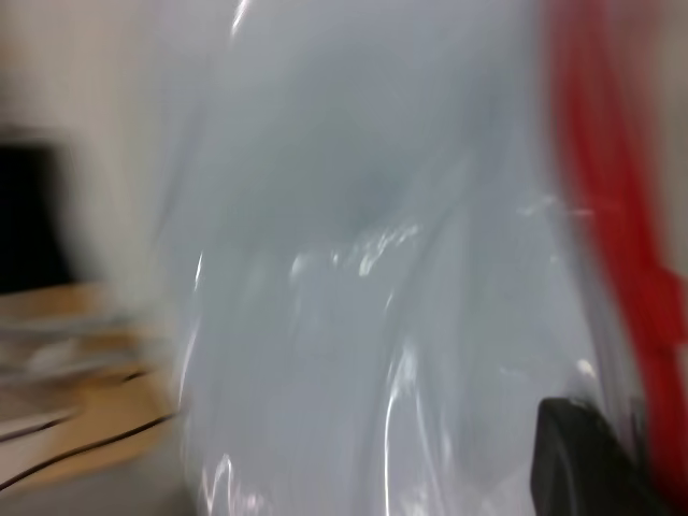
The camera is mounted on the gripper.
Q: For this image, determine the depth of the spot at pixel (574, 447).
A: 10.2 centimetres, roughly.
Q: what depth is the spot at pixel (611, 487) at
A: The depth is 9.1 centimetres.
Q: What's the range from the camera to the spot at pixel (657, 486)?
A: The spot at pixel (657, 486) sits about 11.0 centimetres away.
